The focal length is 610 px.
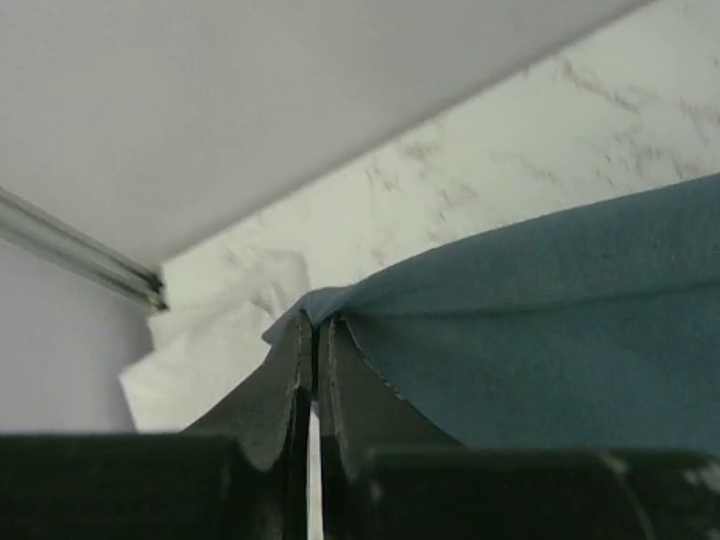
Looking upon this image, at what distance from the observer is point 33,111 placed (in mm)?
472

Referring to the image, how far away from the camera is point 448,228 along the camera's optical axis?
1.904 feet

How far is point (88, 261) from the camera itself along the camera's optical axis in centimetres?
62.3

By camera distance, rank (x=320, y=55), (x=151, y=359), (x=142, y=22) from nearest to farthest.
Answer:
(x=142, y=22)
(x=320, y=55)
(x=151, y=359)

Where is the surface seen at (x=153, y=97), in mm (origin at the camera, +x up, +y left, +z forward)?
(146, 175, 501)

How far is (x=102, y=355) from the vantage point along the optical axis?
607mm

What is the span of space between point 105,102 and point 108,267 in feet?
0.728

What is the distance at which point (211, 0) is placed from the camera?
444 millimetres

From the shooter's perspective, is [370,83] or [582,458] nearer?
[582,458]

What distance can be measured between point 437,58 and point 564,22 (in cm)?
12.8

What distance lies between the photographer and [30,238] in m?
0.562

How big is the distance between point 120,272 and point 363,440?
654mm

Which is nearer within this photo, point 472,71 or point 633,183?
point 633,183

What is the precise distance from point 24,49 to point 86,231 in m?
0.231

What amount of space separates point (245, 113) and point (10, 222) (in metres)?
0.239

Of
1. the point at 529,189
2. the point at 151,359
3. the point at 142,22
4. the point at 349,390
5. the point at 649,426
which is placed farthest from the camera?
the point at 151,359

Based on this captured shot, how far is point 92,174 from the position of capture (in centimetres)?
55.3

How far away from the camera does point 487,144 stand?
23.53 inches

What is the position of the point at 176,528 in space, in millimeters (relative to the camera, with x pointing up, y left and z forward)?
(-13, 9, 31)

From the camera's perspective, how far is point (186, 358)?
1.962ft

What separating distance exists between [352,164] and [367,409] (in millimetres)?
574

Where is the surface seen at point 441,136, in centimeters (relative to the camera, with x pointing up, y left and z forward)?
(13.5, -8.2, 62.0)

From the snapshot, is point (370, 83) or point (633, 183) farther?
point (370, 83)
